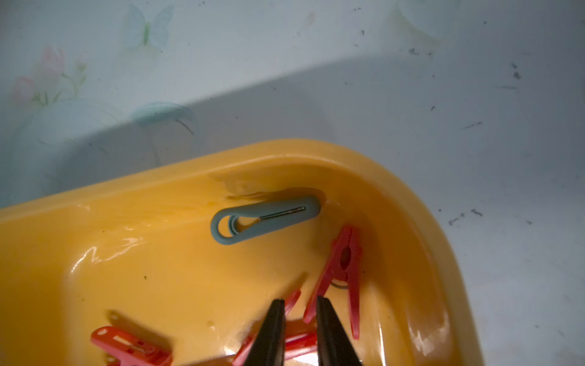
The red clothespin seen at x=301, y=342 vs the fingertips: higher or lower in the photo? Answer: Lower.
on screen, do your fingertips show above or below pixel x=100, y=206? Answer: Below.
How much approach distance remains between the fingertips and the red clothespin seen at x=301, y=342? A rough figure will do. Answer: 1 cm.
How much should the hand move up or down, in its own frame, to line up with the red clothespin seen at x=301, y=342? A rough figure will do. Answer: Down: 4 cm.
